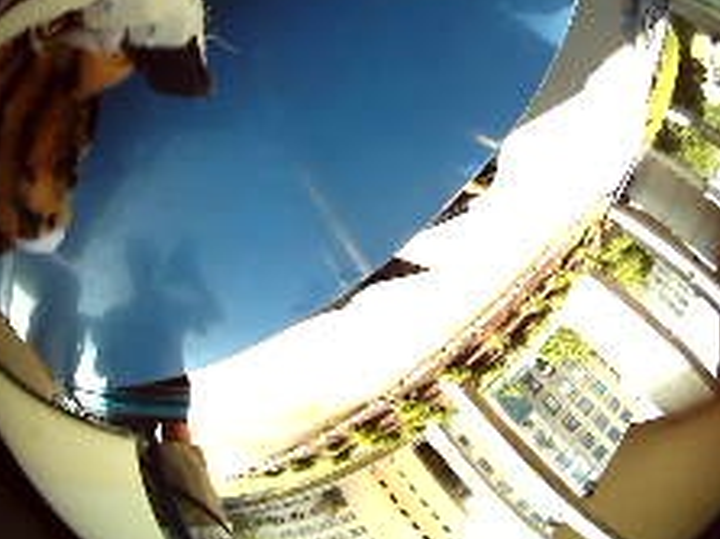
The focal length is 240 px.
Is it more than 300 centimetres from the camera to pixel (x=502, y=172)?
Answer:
nope
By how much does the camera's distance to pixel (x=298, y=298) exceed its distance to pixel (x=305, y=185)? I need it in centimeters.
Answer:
Behind pixel (x=305, y=185), at a greater camera distance, sits pixel (x=298, y=298), by 7.6 centimetres.
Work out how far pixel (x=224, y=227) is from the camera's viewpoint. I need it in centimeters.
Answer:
Looking through the camera, pixel (x=224, y=227) is about 13.8 centimetres away.
